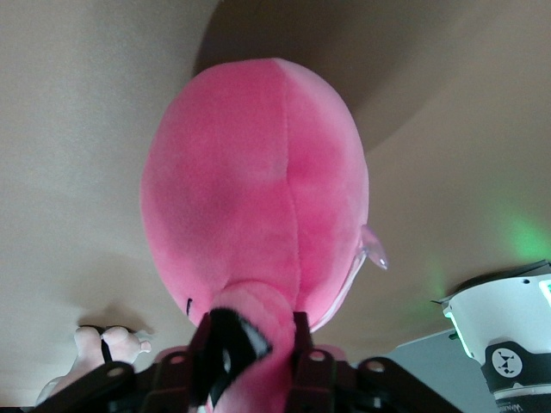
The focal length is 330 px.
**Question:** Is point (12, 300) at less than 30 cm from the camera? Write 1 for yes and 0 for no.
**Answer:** 0

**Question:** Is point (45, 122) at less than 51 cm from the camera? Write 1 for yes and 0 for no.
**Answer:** 1

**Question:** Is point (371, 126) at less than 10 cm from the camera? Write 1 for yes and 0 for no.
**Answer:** 0

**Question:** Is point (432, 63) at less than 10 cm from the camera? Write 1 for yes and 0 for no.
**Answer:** 0

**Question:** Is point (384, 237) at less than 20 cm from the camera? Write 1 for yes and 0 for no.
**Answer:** 0

